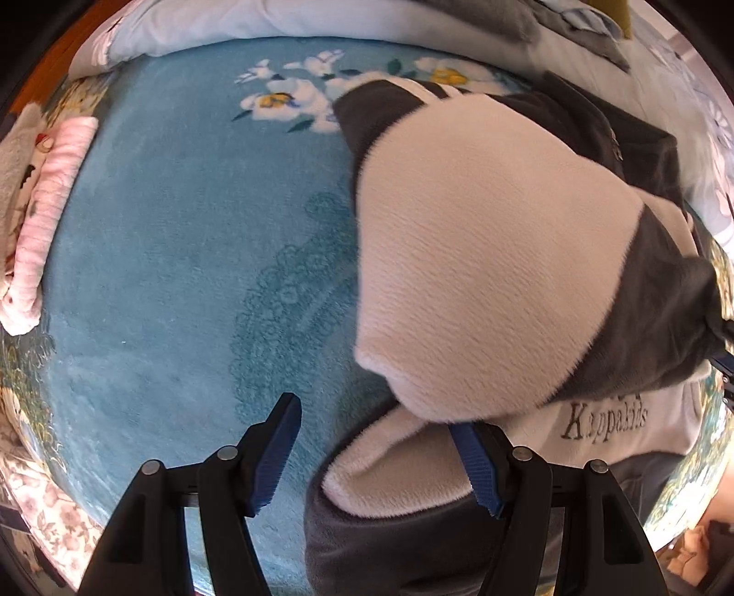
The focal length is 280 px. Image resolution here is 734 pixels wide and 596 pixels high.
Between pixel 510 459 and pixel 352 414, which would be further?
pixel 352 414

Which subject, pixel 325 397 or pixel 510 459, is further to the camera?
pixel 325 397

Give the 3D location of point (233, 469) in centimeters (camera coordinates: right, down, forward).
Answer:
(-3.8, 4.2, 6.4)

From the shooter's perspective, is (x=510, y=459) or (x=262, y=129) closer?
(x=510, y=459)

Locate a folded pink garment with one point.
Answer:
(46, 220)

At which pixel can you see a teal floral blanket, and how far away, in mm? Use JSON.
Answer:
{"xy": [174, 256], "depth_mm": 162}

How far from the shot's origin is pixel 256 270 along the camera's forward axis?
0.543 ft

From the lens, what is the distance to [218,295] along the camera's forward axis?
0.164 metres

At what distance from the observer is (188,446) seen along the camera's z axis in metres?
0.161

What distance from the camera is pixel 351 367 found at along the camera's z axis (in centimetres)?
16.6

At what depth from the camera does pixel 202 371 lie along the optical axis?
0.162 m

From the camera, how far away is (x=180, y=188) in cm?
16.5

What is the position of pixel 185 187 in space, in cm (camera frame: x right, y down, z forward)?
(-14.1, -10.1, 16.5)

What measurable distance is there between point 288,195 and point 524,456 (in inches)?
7.33

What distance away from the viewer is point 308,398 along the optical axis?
0.165 metres

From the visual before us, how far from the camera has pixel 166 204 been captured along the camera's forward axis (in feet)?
0.538

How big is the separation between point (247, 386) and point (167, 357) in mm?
68

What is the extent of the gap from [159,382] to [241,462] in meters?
0.149

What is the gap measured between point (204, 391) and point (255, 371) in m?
0.043
